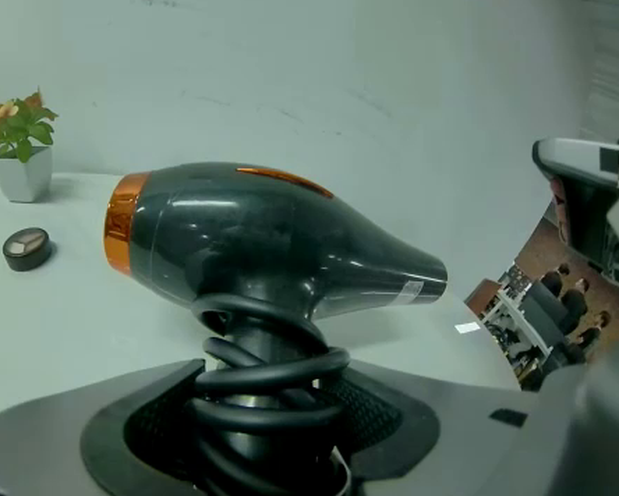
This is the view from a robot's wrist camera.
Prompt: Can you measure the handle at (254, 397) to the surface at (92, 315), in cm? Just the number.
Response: 15.3

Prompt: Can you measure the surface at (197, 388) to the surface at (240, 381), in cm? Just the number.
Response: 2.3

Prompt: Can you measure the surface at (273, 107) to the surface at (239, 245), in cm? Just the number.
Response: 35.1

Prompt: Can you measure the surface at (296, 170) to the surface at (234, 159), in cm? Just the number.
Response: 12.5

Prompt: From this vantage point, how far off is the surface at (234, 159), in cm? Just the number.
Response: 36.4

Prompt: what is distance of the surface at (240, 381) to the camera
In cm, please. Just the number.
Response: 7.5

